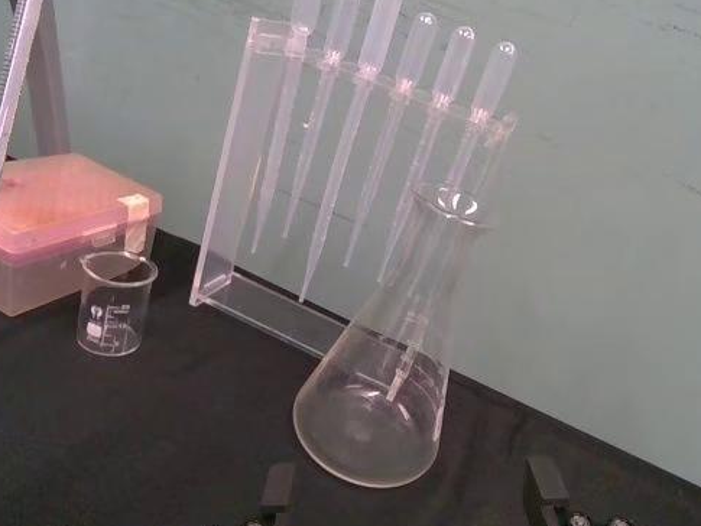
Query: I'm wondering how far the surface at column 171, row 473 is from the surface at column 295, row 509. Answer in cm. Round it.
Result: Roughly 6 centimeters.
Query: Pick the nearer of the surface at column 509, row 348 and the surface at column 171, row 473.
Result: The surface at column 171, row 473.
Query: Which of these two is further from the camera: the surface at column 312, row 15, the surface at column 295, row 509?
Result: The surface at column 312, row 15.
Query: Which one's further back, the surface at column 665, row 325 or the surface at column 301, row 389?
Result: The surface at column 665, row 325.
Query: Estimate depth: the surface at column 41, row 223. Answer in cm. Round it.
Result: Roughly 33 centimeters.
